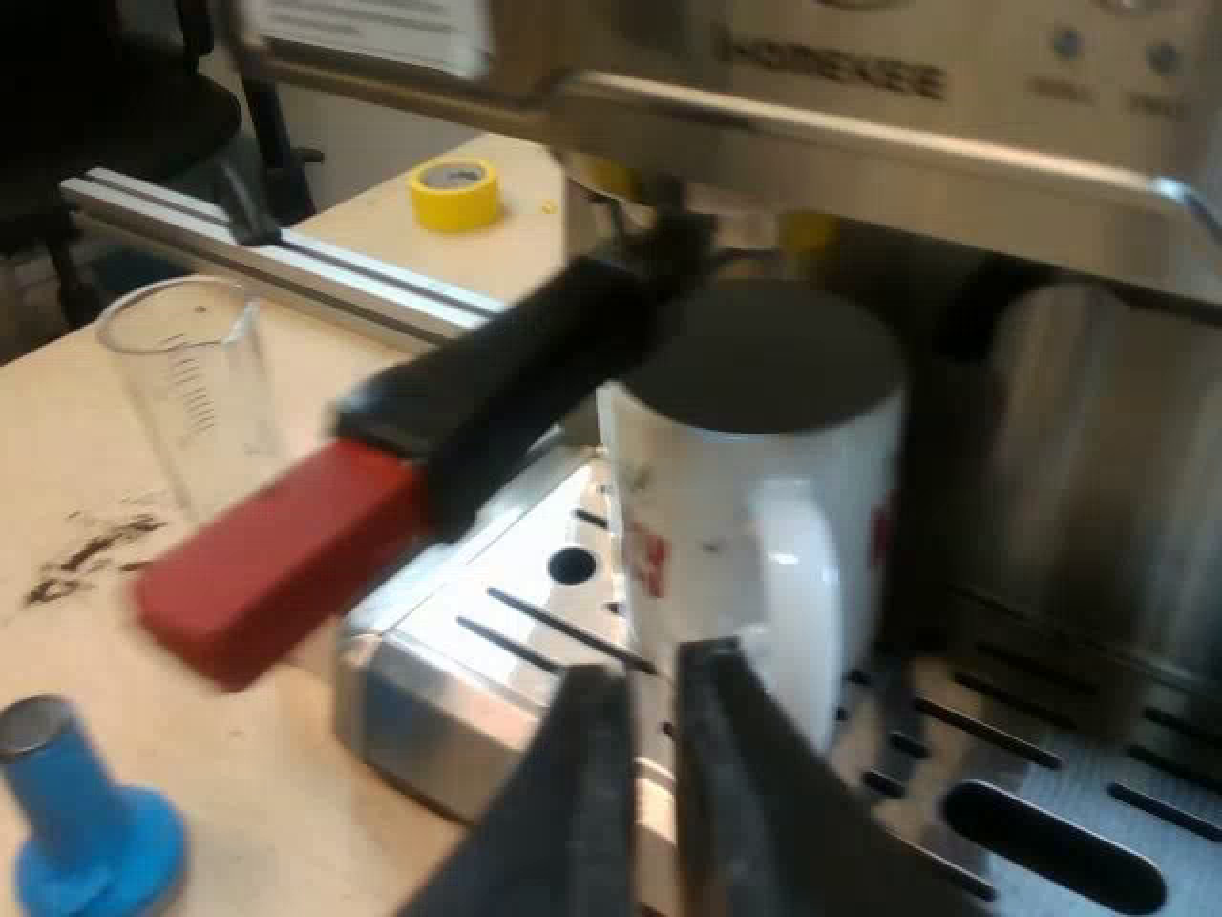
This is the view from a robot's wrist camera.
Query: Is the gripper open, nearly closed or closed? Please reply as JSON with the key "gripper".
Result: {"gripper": "nearly closed"}
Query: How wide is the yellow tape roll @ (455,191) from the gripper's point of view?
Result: 5.8 cm
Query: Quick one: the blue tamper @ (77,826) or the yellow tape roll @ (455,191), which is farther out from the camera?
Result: the yellow tape roll
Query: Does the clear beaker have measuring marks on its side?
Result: Yes, there are dark measuring lines on the side of the clear beaker.
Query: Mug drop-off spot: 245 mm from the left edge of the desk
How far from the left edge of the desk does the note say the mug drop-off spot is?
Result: The note says the mug drop-off spot is 245 mm from the left edge of the desk.
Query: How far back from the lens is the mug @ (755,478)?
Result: 28.7 cm
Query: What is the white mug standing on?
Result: The white mug is standing on the slotted metal drip tray of the machine.
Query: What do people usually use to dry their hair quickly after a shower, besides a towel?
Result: A hair dryer
